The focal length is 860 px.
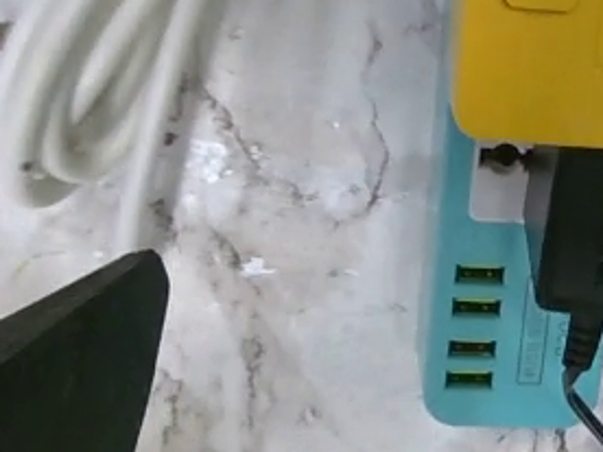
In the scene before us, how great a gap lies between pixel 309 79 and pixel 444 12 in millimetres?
41

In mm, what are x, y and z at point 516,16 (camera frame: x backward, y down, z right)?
(-137, -35, 35)

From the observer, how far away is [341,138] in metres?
0.241

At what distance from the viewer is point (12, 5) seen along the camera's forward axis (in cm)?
23.5

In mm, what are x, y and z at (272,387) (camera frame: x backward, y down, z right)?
(-273, 49, -8)

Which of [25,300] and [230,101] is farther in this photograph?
[25,300]

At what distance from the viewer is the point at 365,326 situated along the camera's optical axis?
0.860ft

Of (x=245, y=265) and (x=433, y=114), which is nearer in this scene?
(x=433, y=114)

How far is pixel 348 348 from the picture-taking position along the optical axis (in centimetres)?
26.5

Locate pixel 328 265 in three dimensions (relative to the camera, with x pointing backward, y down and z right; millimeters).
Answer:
(-256, 11, 9)

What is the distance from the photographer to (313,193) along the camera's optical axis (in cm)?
24.8

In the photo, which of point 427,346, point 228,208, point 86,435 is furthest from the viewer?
point 228,208

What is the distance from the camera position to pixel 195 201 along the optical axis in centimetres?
25.2

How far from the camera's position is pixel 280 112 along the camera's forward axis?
0.240 meters

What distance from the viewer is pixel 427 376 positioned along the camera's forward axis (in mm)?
232

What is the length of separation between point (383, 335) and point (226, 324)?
1.85 inches

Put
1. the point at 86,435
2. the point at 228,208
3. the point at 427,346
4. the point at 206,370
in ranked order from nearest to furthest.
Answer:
the point at 86,435 < the point at 427,346 < the point at 228,208 < the point at 206,370

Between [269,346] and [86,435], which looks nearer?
[86,435]

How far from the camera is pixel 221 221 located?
253 millimetres

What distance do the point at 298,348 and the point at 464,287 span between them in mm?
66

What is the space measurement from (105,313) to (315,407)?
0.501 feet

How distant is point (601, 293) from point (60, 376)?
10.1 cm

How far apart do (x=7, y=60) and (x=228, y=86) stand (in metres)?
0.059
